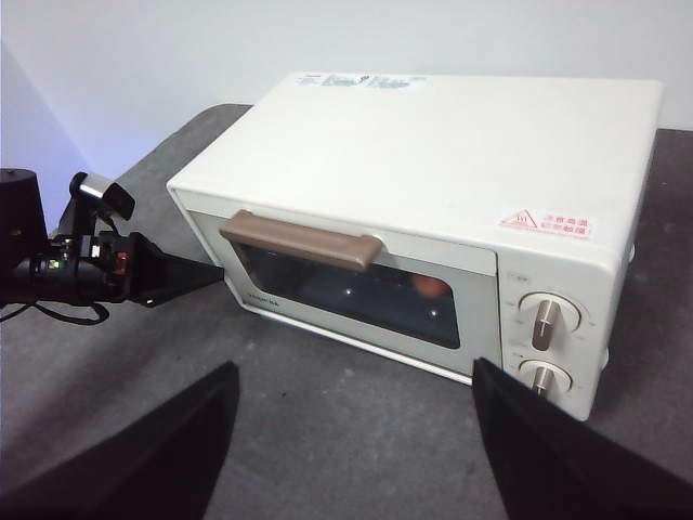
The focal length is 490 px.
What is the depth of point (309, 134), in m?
0.431
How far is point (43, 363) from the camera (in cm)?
58.8
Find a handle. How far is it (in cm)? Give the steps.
Pixel: (348, 251)
Opposite edges: (297, 256), (303, 226)
Apparent size = √((303 − 297)² + (256 − 226)²) = 31 px
True size ≈ 2.3 cm
Distance = focal length × true size ÷ apparent size = 490 × 2.3 ÷ 31 = 36.4 cm
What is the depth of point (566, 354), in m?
0.331
